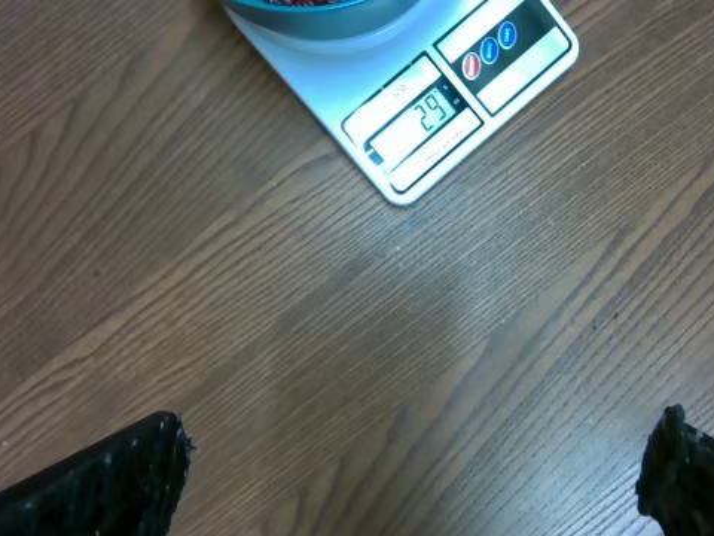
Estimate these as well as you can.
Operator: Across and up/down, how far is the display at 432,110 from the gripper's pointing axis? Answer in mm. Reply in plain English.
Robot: The sideways and vertical offset from the gripper's axis to the display at 432,110 is 5 mm right and 30 mm up.
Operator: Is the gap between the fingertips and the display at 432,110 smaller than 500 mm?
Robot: yes
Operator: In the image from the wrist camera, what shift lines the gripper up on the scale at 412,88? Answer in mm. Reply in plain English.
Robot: Needs 6 mm left and 42 mm up to point at the scale at 412,88.
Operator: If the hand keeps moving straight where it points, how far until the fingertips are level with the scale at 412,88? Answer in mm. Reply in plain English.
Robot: About 233 mm, forward only.
